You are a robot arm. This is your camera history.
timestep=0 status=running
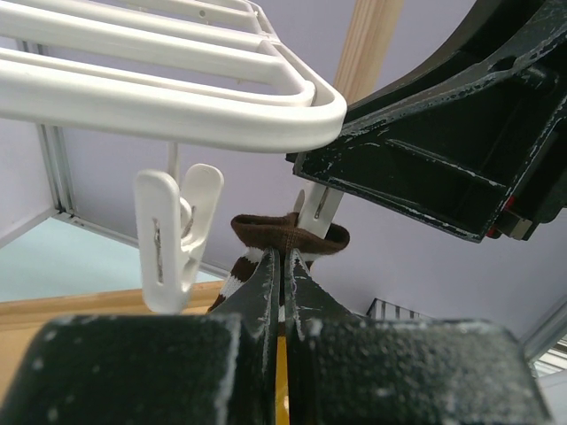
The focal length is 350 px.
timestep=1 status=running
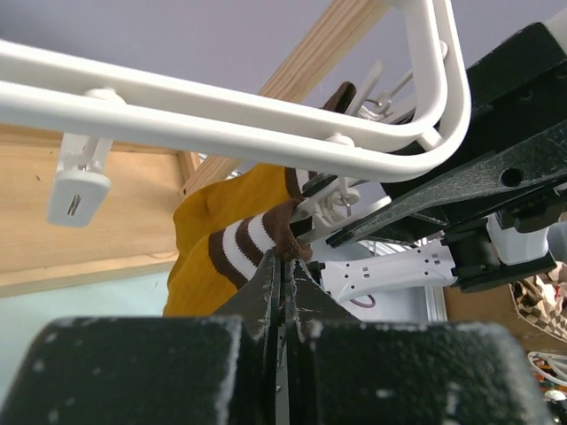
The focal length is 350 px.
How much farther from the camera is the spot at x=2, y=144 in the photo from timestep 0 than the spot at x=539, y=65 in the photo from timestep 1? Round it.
0.46 m.
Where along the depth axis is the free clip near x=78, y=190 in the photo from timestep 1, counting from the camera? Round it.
0.11 m.
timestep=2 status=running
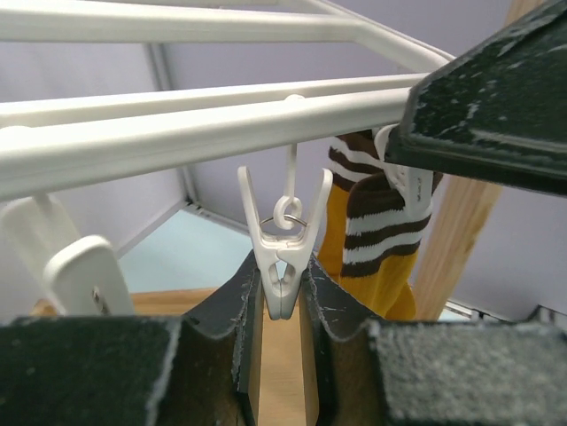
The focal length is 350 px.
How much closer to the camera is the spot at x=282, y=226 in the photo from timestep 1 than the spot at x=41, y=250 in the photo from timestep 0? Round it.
0.51 m.
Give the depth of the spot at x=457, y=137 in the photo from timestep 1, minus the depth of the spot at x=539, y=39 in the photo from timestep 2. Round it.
0.05 m.
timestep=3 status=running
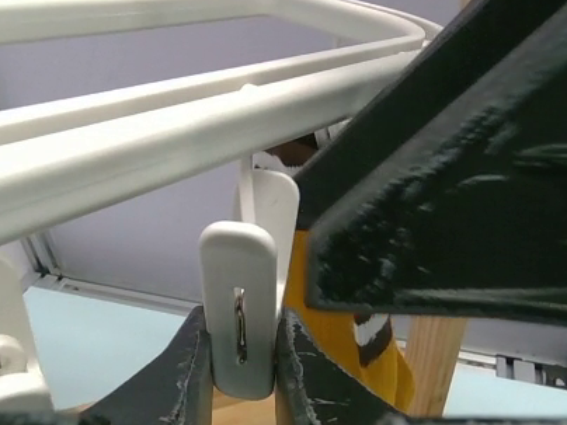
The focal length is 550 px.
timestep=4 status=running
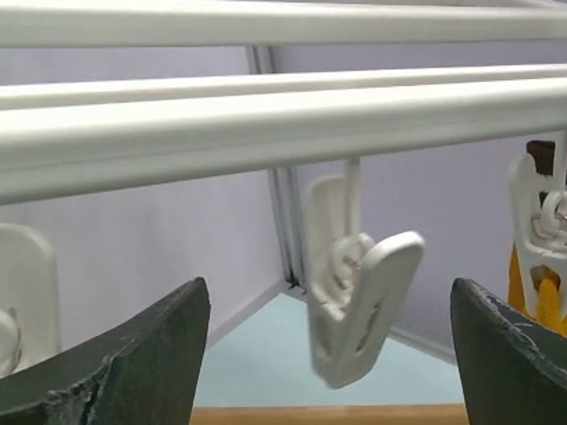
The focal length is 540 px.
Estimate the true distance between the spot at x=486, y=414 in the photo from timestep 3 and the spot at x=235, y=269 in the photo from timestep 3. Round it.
0.53 m.
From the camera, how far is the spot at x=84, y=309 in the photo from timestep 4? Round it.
0.62 m.
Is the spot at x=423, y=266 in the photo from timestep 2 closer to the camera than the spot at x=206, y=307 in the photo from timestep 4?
No.
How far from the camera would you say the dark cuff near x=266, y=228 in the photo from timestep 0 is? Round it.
0.14 m.
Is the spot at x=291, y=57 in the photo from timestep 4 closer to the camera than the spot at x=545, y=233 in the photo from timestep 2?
No.
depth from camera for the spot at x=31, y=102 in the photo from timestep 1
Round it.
0.08 m.
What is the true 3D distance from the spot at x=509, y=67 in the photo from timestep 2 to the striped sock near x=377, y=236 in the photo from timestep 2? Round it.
0.09 m.
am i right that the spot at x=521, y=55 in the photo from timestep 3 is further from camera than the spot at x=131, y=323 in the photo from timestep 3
No.
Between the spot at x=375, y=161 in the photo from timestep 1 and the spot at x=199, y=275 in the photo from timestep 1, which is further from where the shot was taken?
The spot at x=199, y=275 in the photo from timestep 1.
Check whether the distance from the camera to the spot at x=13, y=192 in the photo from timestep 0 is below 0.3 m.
No.
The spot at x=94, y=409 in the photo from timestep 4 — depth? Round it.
0.08 m.
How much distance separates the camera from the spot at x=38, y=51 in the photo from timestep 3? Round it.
0.61 m.
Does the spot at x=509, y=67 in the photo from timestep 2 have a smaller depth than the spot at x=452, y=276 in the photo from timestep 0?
Yes.
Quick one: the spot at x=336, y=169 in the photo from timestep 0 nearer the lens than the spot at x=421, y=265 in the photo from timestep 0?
Yes.
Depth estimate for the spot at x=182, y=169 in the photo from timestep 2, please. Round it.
0.78 m.
